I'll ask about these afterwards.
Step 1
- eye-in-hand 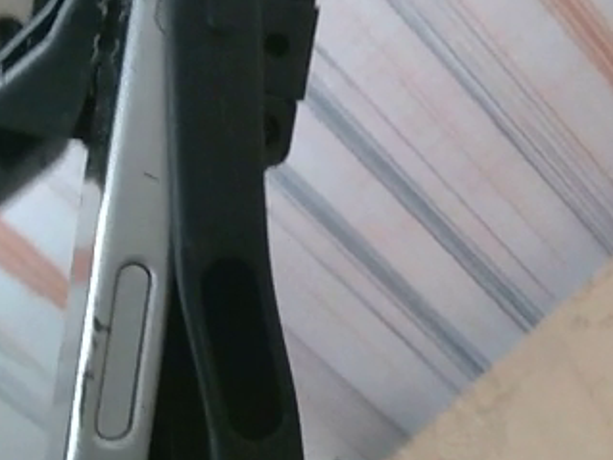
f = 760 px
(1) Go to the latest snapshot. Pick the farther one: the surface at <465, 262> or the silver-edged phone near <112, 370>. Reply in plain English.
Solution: Of the surface at <465, 262> and the silver-edged phone near <112, 370>, the one sitting further away is the surface at <465, 262>.
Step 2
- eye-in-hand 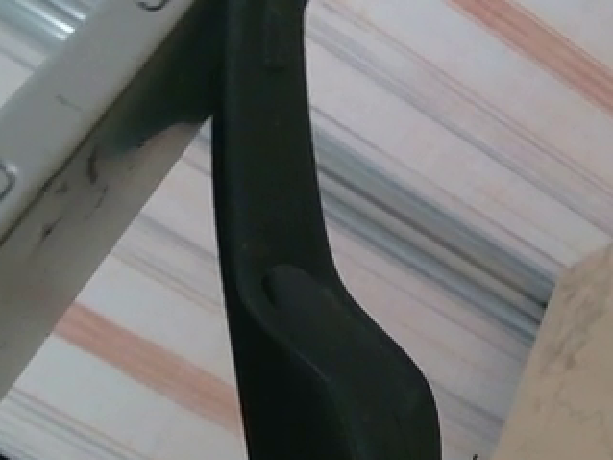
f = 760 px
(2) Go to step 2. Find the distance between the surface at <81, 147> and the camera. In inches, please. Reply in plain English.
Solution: The surface at <81, 147> is at a depth of 3.4 inches.
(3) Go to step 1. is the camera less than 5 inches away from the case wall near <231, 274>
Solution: yep
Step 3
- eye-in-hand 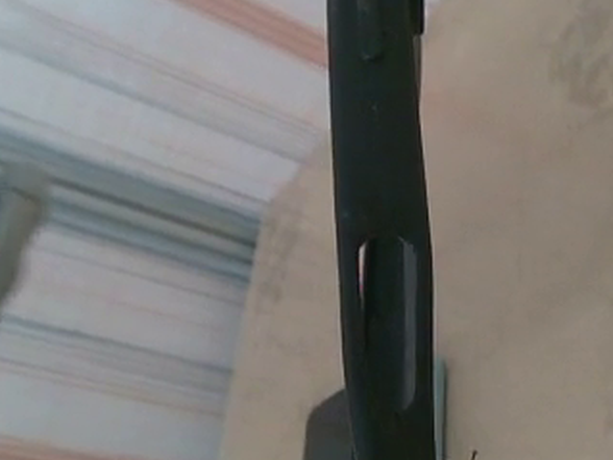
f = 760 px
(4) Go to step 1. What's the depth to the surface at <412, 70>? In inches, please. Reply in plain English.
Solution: The z-distance from the camera to the surface at <412, 70> is 26.9 inches.
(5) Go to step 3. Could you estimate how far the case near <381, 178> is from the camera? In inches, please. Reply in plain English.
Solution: The camera's distance to the case near <381, 178> comes out to 3.1 inches.
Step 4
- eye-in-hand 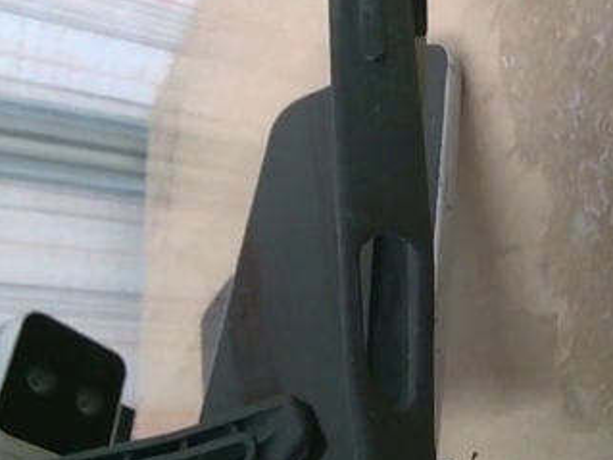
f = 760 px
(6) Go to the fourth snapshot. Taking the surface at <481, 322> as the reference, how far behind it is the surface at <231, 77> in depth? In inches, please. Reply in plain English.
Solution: Relative to the camera, the surface at <231, 77> is deeper than the surface at <481, 322> by 10.7 inches.
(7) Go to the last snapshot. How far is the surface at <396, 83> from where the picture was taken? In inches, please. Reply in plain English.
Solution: As far as I can tell, the surface at <396, 83> is 3.3 inches from the camera.
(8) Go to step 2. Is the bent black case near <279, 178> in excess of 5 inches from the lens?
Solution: nope
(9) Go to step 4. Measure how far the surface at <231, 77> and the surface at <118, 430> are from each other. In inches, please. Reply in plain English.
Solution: The actual distance between the surface at <231, 77> and the surface at <118, 430> is close to 10.6 inches.
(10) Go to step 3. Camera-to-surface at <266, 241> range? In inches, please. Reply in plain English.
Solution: The range from the camera to the surface at <266, 241> is 29.3 inches.
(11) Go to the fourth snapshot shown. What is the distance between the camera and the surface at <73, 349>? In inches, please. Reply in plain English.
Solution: The camera's distance to the surface at <73, 349> comes out to 9.9 inches.
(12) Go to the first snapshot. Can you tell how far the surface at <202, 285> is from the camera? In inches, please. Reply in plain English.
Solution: The distance between the lens and the surface at <202, 285> is 3.1 inches.
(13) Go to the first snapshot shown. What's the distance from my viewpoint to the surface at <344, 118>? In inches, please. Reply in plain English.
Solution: The depth of the surface at <344, 118> is 27.4 inches.
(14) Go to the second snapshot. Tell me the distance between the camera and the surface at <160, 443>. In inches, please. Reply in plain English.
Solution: Looking through the camera, the surface at <160, 443> is about 26.8 inches away.
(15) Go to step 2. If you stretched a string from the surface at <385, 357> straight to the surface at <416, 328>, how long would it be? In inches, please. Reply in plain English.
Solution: The segment joining the surface at <385, 357> and the surface at <416, 328> has a length of 28.0 inches.
